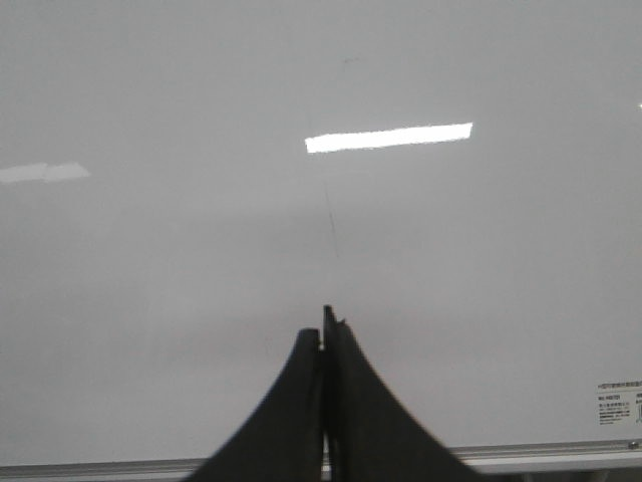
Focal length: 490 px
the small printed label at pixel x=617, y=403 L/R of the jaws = right
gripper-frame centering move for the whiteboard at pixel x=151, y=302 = left by 11.0 centimeters / down by 8.4 centimeters
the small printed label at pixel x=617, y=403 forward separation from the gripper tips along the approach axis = 15.3 centimeters
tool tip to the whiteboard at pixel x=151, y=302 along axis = 18.2 centimeters
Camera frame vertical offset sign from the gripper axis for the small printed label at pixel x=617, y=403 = down
